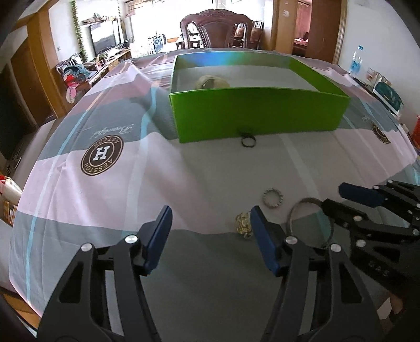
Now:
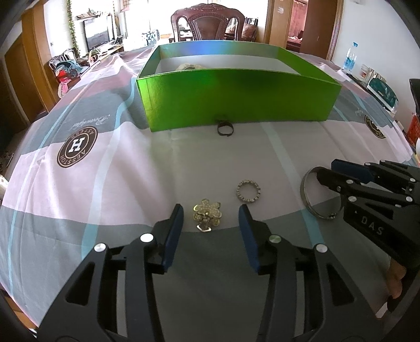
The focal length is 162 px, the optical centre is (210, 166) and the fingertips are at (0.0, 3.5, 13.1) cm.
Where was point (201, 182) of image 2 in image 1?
[232, 190]
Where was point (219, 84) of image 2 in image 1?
[242, 101]
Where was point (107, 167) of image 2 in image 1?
[141, 177]
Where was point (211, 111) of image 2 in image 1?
[235, 124]
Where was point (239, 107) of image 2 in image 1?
[260, 121]
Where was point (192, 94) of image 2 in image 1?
[219, 109]
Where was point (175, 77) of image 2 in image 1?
[204, 95]
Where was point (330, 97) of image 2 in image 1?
[341, 108]
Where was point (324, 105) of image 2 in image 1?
[335, 116]
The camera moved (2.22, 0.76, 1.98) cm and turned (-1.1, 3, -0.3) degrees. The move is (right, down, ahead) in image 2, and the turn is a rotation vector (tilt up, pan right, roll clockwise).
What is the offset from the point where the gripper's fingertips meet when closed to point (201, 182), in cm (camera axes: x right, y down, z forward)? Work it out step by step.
In image 1: (232, 190)
Lens distortion: small
Corrected for the turn = (232, 190) rotated by (1.1, -3, 0.3) degrees = (223, 187)
Parallax in x = 223 − 201 = 22 px
Pixels from centre = 223 − 210 = 13 px
Depth = (focal length × move right − pixels from centre × move ahead) / parallax = (162 × 2.22 − 13 × 1.98) / 22 = (359.64 − 25.74) / 22 = 333.9 / 22 = 15.2 cm
Right of the camera = (x − centre x) × depth / focal length = (201 − 210) × 15.2 / 162 = -0.8 cm
Down from the camera = (y − centre y) × depth / focal length = (182 − 166) × 15.2 / 162 = 1.5 cm
From the fingertips = (right, down, depth) − fingertips = (-0.8, 1.5, 15.2) − (0.0, 3.5, 13.1) = (-0.8, -2.0, 2.1) cm
Between the fingers? no
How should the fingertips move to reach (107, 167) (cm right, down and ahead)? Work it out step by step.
In image 1: (141, 177)
Lens distortion: too large to triangulate
Depth by eye ≈ 15.4 cm
Right of the camera ≈ -11.4 cm
Down from the camera ≈ 0.1 cm
From the fingertips = (right, down, depth) − fingertips = (-11.4, 0.1, 15.4) − (0.0, 3.5, 13.1) = (-11.4, -3.4, 2.3) cm
Between the fingers? no
